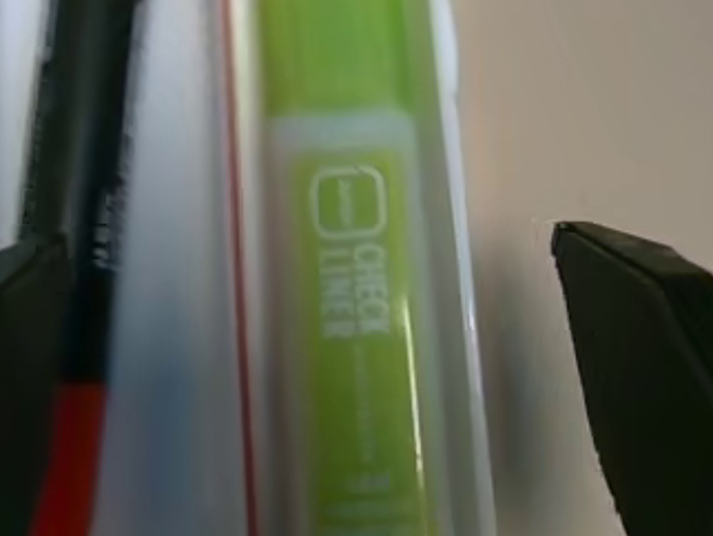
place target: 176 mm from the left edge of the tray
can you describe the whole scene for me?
a green highlighter with check liner printed on it sits inside something clear, next to a thin red line. on the left there's a blurry black and red pen-like item, and on the right is a plain beige surface. dark gripper fingers show at both edges.
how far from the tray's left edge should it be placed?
it should go 176 mm from the left edge of the tray.
Find the distance between point (x=512, y=220) and the camera.
approx. 15.9 cm
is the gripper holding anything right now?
it doesn't seem to be holding anything, its dark fingers are spread apart.
Guess how far point (x=607, y=222) is from the lens.
approx. 16.0 cm
Find the distance between point (x=399, y=167) and the camera.
approx. 13.8 cm
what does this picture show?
it's a blurry close-up of a green highlighter labelled check liner inside see-through plastic, with dark gripper fingers at the sides.
Estimate how far from the lens the light green highlighter seen at (x=348, y=249) is.
approx. 13.4 cm
